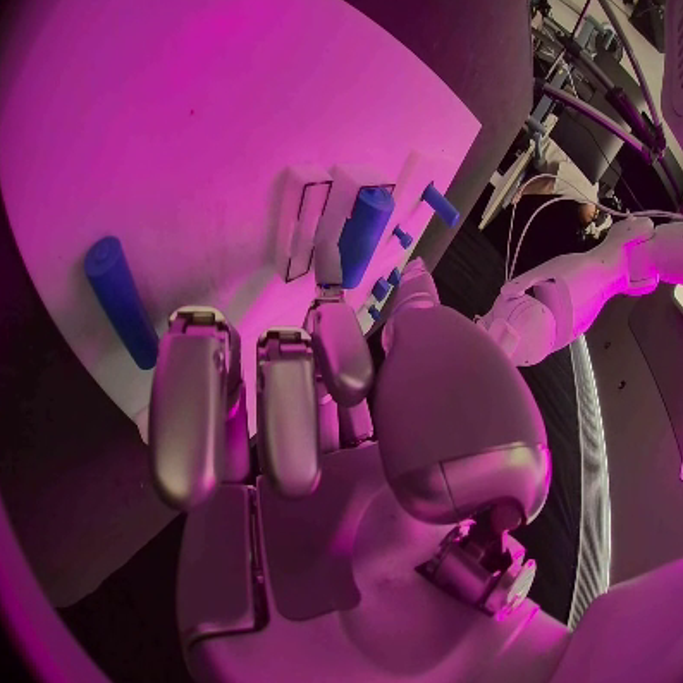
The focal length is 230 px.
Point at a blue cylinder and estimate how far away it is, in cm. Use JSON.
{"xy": [363, 229], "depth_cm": 13.6}
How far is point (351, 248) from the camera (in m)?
0.145
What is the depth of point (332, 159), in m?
0.115
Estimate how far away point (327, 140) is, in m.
0.104
